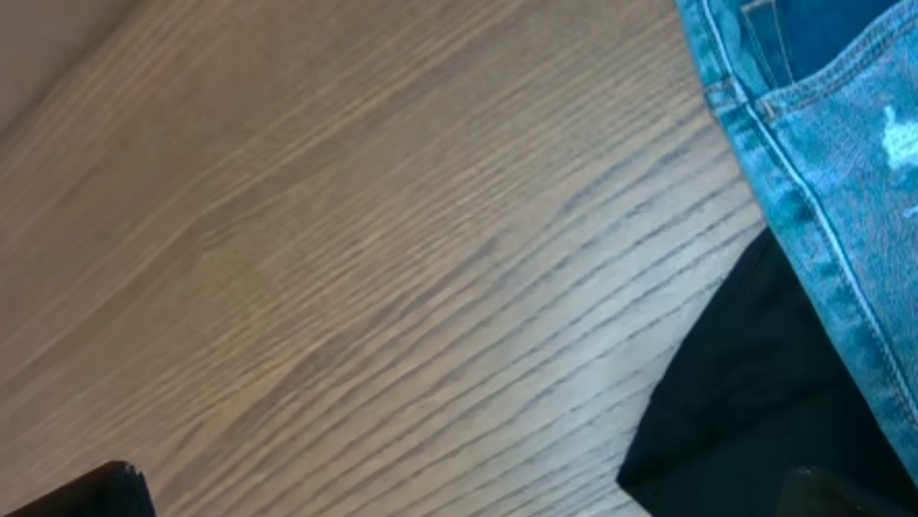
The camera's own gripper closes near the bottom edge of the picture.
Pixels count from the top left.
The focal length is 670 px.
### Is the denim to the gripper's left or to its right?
Right.

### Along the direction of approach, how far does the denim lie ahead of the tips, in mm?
162 mm.

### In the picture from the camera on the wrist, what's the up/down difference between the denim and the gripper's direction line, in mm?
Up: 54 mm.

